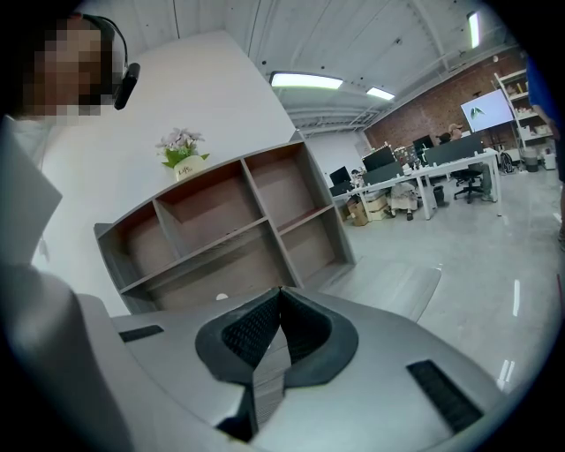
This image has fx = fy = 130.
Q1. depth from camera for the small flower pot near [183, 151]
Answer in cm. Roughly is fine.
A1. 34 cm.

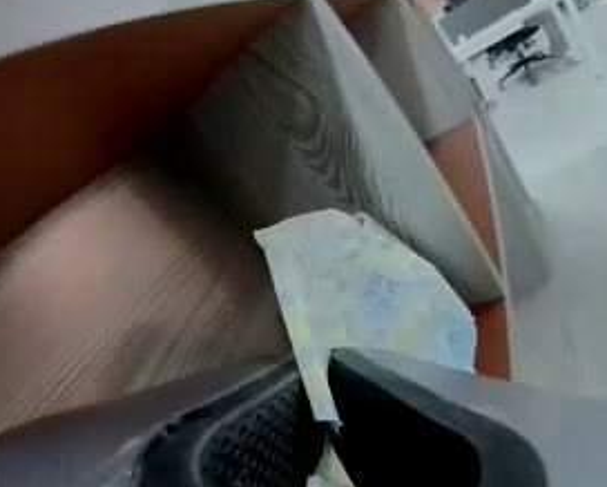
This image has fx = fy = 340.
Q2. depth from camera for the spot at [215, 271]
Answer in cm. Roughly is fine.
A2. 20 cm.

